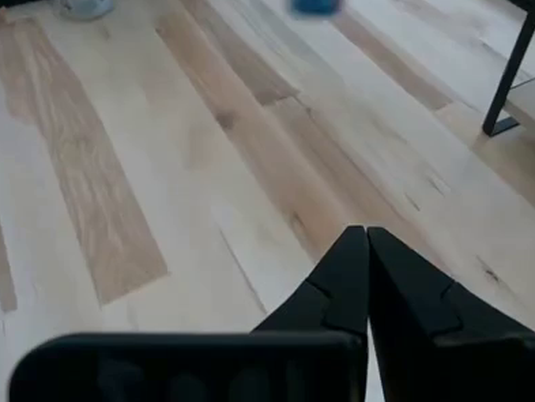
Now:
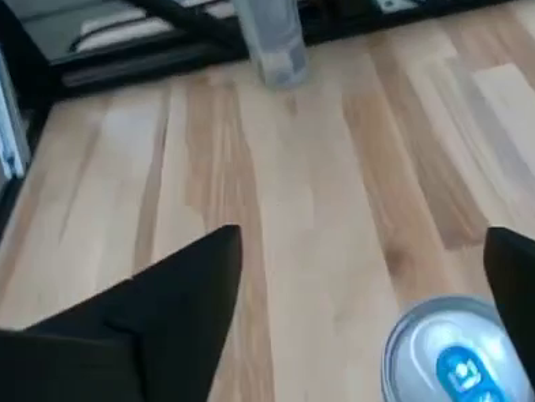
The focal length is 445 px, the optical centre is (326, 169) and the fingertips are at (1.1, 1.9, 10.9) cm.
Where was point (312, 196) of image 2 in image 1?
[143, 92]
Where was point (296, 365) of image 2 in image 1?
[161, 202]
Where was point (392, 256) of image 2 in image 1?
[222, 118]
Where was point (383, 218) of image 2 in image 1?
[209, 96]
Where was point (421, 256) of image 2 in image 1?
[244, 113]
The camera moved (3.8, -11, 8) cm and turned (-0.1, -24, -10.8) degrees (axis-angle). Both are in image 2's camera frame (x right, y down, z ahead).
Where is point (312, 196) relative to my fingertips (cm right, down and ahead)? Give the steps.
Same point in image 1: (143, 92)
Lens distortion: small
With the camera's turn undone = (143, 92) rotated by (0.1, 24, 10.8) degrees = (354, 83)
Disparity in y = 83 - 196 = -113 px
Pixels from centre = 83 - 169 = -86 px
Depth = (focal length * move down - pixels from centre * move ahead) / disparity = (445 * (-11) - (-86) * 8) / (-113) = (-4895 - (-688)) / (-113) = -4207 / (-113) = 37.2 cm
Right of the camera = (x - centre x) * depth / focal length = (312 - 326) * 37.2 / 445 = -1.2 cm
Down from the camera = (y - centre y) * depth / focal length = (196 - 169) * 37.2 / 445 = 2.3 cm
From the fingertips = (right, down, depth) - fingertips = (-1.2, 2.3, 37.2) - (1.1, 1.9, 10.9) = (-2.3, 0.4, 26.3) cm
Between the fingers? no
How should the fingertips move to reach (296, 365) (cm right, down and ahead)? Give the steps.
Same point in image 1: (161, 202)
Lens distortion: small
With the camera's turn undone = (161, 202) rotated by (0.1, 24, 10.8) degrees = (350, 187)
Disparity in y = 187 - 365 = -178 px
Pixels from centre = 187 - 169 = 18 px
Depth = (focal length * move down - pixels from centre * move ahead) / disparity = (445 * (-11) - 18 * 8) / (-178) = (-4895 - 144) / (-178) = -5039 / (-178) = 28.3 cm
Right of the camera = (x - centre x) * depth / focal length = (296 - 326) * 28.3 / 445 = -1.9 cm
Down from the camera = (y - centre y) * depth / focal length = (365 - 169) * 28.3 / 445 = 12.5 cm
From the fingertips = (right, down, depth) - fingertips = (-1.9, 12.5, 28.3) - (1.1, 1.9, 10.9) = (-3.0, 10.6, 17.4) cm
Between the fingers? no
